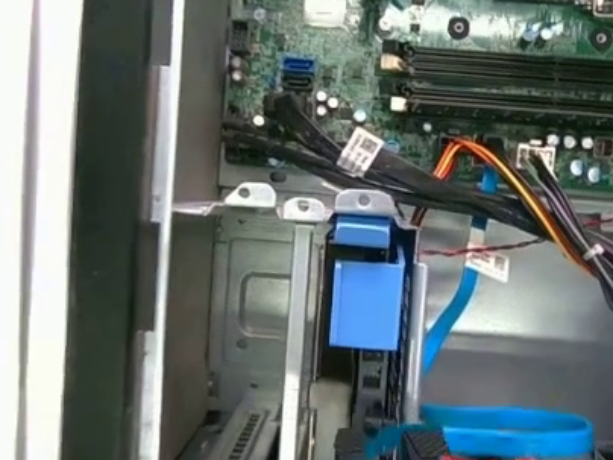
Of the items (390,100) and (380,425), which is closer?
(380,425)

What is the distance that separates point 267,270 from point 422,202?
0.114m

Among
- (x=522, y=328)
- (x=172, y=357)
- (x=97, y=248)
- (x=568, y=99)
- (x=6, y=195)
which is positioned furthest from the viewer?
(x=6, y=195)

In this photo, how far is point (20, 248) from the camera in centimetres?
35.9

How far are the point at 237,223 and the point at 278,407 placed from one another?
0.104 meters

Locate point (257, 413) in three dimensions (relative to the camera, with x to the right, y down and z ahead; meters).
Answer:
(-0.026, 0.099, 0.330)

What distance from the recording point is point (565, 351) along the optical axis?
0.333 metres

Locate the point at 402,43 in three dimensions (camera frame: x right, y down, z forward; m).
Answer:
(0.049, -0.095, 0.302)

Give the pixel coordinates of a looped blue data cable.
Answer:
(504, 431)

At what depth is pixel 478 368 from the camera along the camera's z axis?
0.338m

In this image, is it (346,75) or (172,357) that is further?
(346,75)

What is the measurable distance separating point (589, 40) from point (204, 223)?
224mm

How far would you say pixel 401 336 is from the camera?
7.48 inches

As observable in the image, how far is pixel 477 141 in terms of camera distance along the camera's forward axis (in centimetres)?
30.6

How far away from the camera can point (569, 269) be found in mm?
331

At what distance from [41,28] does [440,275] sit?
0.267 meters

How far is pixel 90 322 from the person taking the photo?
174 mm

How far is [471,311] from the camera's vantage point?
337mm
